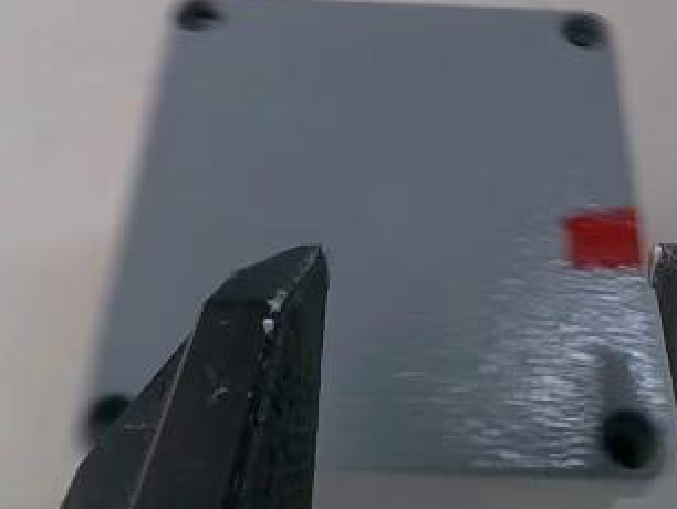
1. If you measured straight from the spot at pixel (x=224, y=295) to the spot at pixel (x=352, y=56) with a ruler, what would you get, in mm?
66 millimetres
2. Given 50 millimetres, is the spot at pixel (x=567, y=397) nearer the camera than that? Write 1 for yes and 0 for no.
0
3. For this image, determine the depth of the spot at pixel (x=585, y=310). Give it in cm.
11.2 centimetres
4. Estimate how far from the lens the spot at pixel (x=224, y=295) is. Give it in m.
0.079 metres
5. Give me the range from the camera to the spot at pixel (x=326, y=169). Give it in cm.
12.4 centimetres
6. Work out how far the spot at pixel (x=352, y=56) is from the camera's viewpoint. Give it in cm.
13.4 centimetres
